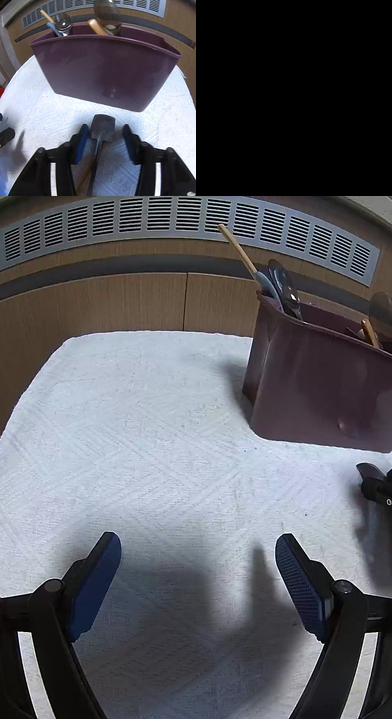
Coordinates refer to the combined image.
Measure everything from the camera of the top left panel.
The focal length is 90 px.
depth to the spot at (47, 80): 13.6 centimetres
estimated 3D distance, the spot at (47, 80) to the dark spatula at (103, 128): 11.5 centimetres
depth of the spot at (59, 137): 11.1 centimetres
